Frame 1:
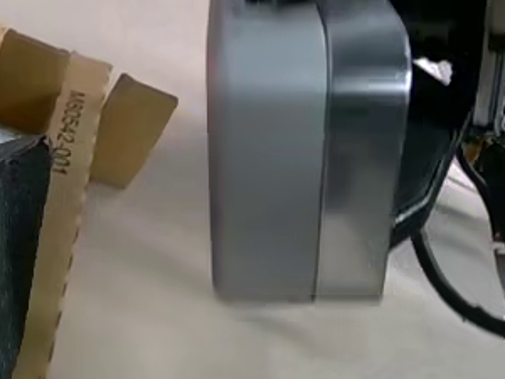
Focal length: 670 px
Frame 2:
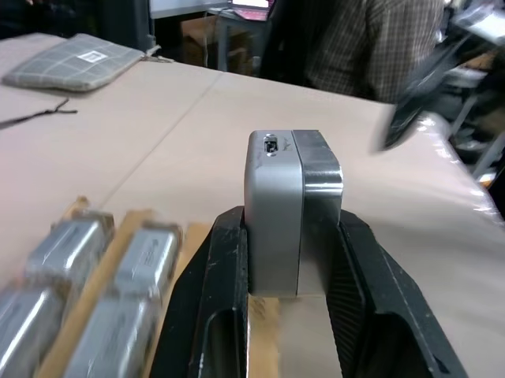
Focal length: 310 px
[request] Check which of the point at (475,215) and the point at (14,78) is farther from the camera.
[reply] Farther: the point at (14,78)
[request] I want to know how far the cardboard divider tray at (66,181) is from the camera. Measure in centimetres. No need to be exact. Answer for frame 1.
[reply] The camera is 21 cm from the cardboard divider tray at (66,181).
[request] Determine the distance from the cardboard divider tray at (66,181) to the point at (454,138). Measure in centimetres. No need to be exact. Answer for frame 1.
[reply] 12 cm
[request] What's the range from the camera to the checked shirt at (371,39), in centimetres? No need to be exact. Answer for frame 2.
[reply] Looks like 79 cm.
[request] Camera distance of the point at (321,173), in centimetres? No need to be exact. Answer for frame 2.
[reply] Depth: 7 cm.
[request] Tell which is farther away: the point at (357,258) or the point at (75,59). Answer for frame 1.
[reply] Farther: the point at (75,59)
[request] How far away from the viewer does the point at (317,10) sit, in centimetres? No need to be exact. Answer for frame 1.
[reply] Looks like 9 cm.
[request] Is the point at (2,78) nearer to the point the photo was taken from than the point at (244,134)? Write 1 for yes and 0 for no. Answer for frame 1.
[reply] 0
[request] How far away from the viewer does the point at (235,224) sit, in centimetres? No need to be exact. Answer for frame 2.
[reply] It's roughly 8 cm from the lens.
